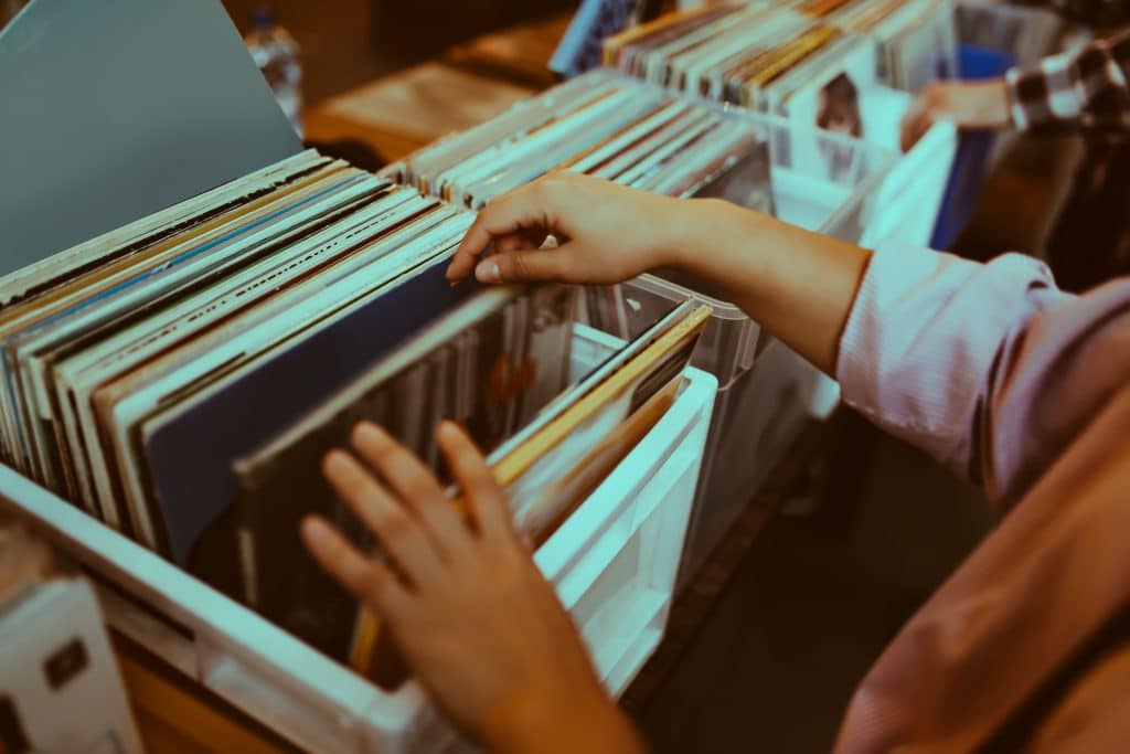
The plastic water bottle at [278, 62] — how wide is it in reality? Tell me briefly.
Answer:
Something like 0.05m.
